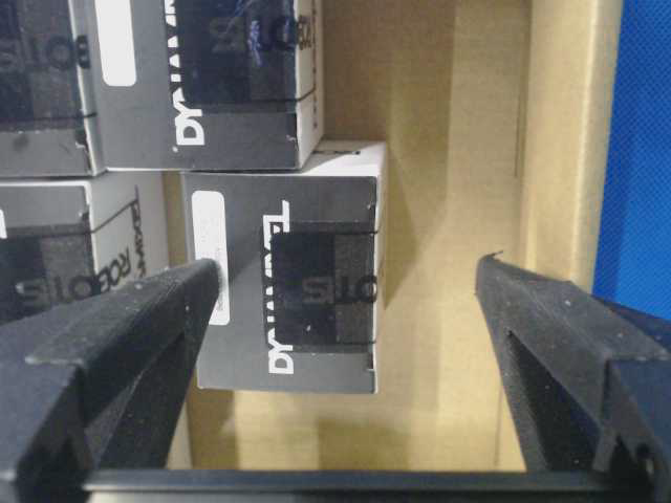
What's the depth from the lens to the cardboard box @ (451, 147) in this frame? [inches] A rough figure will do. 8
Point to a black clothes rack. Not in the image.
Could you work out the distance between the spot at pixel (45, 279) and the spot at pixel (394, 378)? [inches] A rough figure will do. 5
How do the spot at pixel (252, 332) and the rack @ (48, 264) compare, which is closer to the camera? Rack not visible.
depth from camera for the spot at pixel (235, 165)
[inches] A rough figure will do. 6
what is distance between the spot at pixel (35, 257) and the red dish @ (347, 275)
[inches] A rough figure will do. Can't see any red dish.
